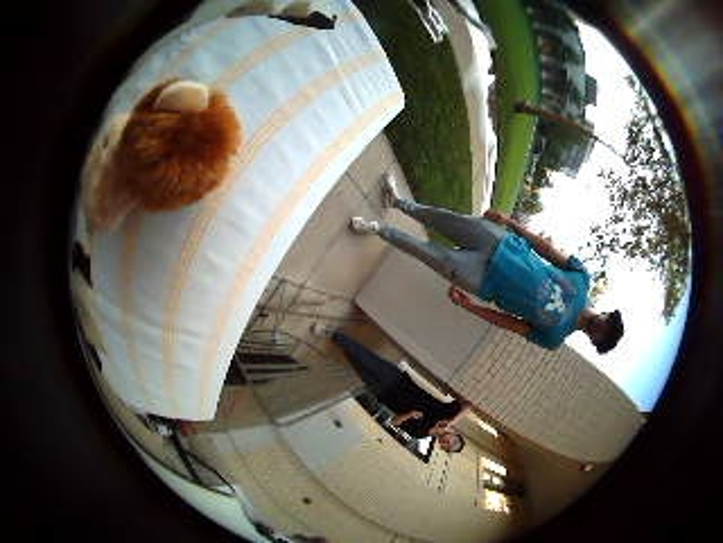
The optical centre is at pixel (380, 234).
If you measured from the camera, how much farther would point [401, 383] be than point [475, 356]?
Point [401, 383] is farther from the camera than point [475, 356] by 19.6 cm.

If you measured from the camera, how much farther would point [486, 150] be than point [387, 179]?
Point [486, 150] is farther from the camera than point [387, 179] by 138.4 cm.

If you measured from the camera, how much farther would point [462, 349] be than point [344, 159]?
Point [462, 349] is farther from the camera than point [344, 159] by 90.1 cm.

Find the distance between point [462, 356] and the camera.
The estimated depth of point [462, 356] from the camera is 105.9 cm.

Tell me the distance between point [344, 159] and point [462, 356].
Straight-line distance, point [344, 159] to point [462, 356]: 143.4 cm.

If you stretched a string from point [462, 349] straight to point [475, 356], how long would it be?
From point [462, 349] to point [475, 356] it is 11.9 cm.

